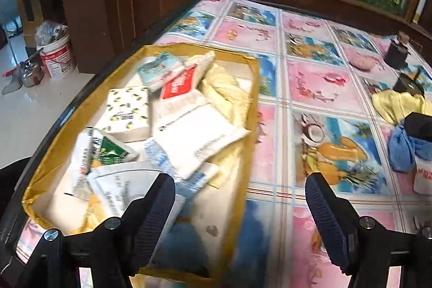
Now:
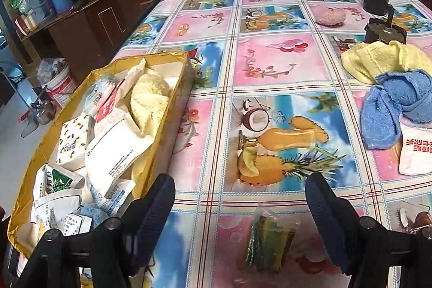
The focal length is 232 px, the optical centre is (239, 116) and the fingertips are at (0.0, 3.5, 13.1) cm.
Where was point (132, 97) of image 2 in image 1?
[206, 84]
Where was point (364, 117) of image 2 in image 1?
[391, 147]
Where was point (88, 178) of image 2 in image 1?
[152, 154]
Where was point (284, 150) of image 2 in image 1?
[337, 160]
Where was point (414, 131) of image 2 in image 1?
[423, 163]
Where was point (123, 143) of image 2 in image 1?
[213, 127]
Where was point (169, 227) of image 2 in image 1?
[247, 213]
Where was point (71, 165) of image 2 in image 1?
[124, 136]
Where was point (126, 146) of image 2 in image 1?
[217, 130]
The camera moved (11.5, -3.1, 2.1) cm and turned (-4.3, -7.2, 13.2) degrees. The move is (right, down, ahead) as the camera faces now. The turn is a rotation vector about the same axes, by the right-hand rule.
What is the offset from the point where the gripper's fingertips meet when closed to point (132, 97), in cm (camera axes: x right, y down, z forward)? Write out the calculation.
Match in image 1: (206, 84)
Lens distortion: too large to triangulate
Depth ≈ 25.8 cm
Right of the camera ≈ -13.0 cm
Down from the camera ≈ -2.3 cm
Offset = (right, down, depth) − fingertips = (-13.0, -2.3, 25.8) − (0.0, 3.5, 13.1) = (-13.0, -5.8, 12.7) cm
Between the fingers? no
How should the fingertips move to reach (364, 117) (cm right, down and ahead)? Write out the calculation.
Match in image 1: (391, 147)
Lens distortion: too large to triangulate
Depth ≈ 22.8 cm
Right of the camera ≈ 13.8 cm
Down from the camera ≈ 0.2 cm
Offset = (right, down, depth) − fingertips = (13.8, 0.2, 22.8) − (0.0, 3.5, 13.1) = (13.8, -3.3, 9.7) cm
Between the fingers? no
